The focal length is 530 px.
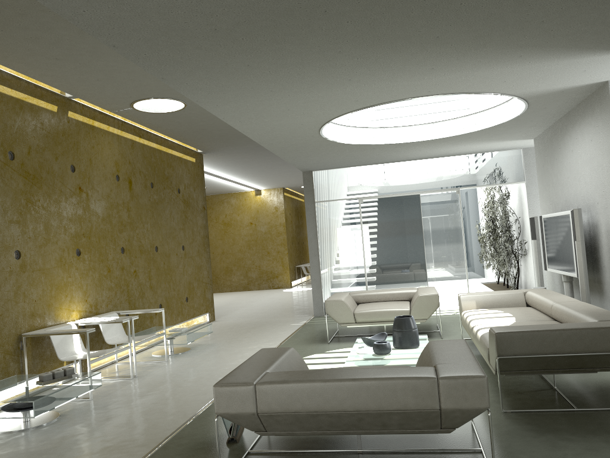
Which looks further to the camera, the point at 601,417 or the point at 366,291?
the point at 366,291

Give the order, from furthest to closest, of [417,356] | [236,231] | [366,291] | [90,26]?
[236,231], [366,291], [417,356], [90,26]

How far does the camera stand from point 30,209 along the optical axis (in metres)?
5.52

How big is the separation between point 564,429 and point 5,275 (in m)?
4.94

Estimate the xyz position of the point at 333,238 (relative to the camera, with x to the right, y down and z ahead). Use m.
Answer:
(0.52, 0.18, 9.76)

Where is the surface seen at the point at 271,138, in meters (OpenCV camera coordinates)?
(-0.42, -1.15, 6.68)

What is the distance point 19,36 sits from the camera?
4.56 metres

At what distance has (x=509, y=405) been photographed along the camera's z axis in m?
3.93

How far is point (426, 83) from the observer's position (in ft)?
15.9

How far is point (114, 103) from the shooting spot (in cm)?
669

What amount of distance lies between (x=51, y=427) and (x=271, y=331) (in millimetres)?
4410

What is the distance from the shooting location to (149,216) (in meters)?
8.11

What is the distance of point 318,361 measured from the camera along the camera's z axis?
19.5 feet

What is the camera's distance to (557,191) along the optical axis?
23.9ft

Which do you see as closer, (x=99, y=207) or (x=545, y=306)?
(x=545, y=306)

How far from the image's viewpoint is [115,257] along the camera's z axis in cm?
706

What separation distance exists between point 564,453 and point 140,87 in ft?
17.9

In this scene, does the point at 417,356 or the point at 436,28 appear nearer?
the point at 436,28

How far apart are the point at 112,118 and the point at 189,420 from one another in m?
4.68

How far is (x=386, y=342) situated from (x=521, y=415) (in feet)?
5.39

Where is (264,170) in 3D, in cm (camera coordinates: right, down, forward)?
(-102, -147, 1339)

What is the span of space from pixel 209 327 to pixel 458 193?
487cm

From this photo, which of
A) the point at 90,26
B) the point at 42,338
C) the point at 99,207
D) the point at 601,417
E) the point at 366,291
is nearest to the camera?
the point at 90,26
